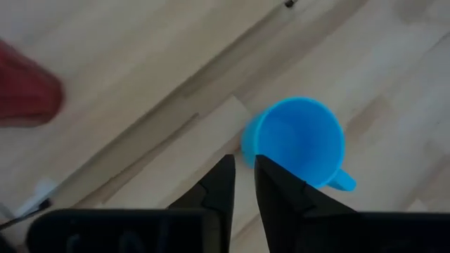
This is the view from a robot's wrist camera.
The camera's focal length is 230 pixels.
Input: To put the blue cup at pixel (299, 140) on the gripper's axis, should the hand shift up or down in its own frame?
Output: You'd move down.
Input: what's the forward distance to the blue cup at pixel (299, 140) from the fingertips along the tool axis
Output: Approximately 158 millimeters.
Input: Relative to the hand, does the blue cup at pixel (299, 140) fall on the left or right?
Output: Right for the blue cup at pixel (299, 140).
